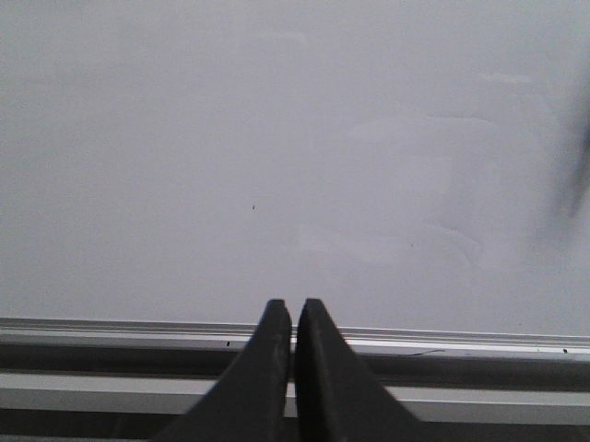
Camera-to-spot at (x=349, y=289) range?
Options: 0.48 m | 0.29 m

0.29 m

Depth estimate for the spot at (x=494, y=213), please.
Options: 0.44 m | 0.27 m | 0.17 m | 0.72 m

0.27 m

Report the depth value at the spot at (x=202, y=249).
Options: 0.61 m | 0.28 m

0.28 m

I want the one farther from the camera, the spot at (x=532, y=88) or the spot at (x=222, y=351).
Options: the spot at (x=222, y=351) | the spot at (x=532, y=88)

the spot at (x=222, y=351)

